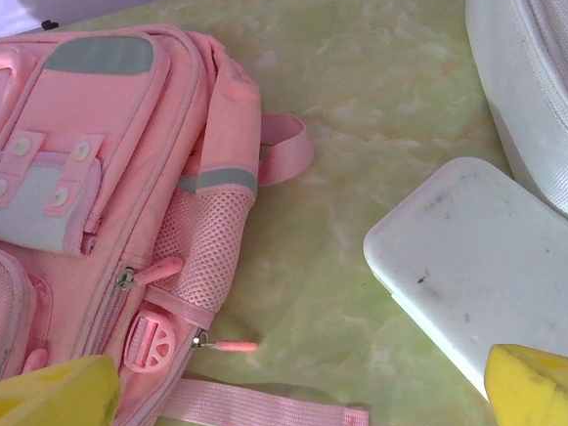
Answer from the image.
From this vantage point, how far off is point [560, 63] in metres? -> 0.154
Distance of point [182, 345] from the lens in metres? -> 0.216
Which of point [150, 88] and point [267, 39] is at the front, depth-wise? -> point [150, 88]
